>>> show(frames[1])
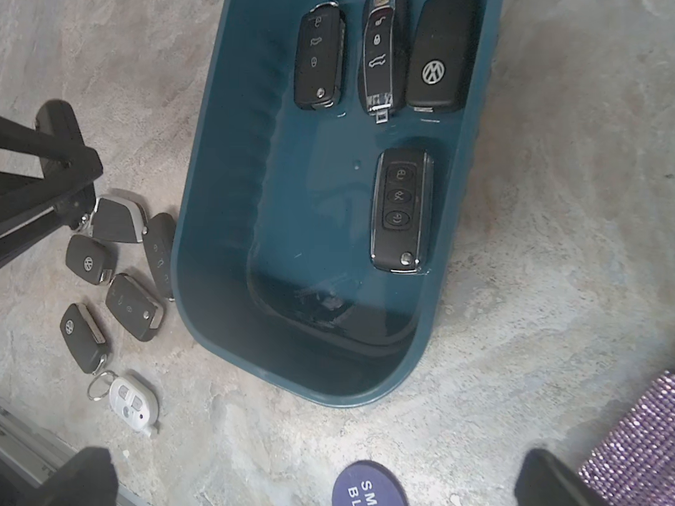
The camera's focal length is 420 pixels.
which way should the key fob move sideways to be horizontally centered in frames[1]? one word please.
Left
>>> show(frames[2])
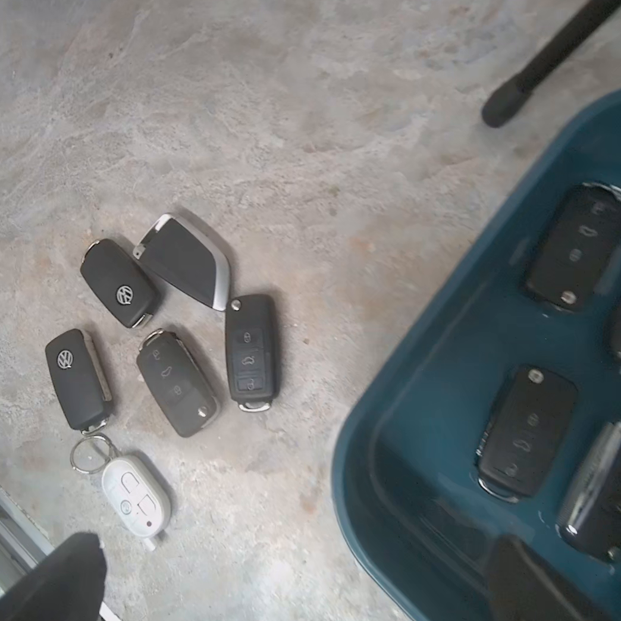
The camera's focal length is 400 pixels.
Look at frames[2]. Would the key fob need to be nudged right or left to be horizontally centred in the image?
Right
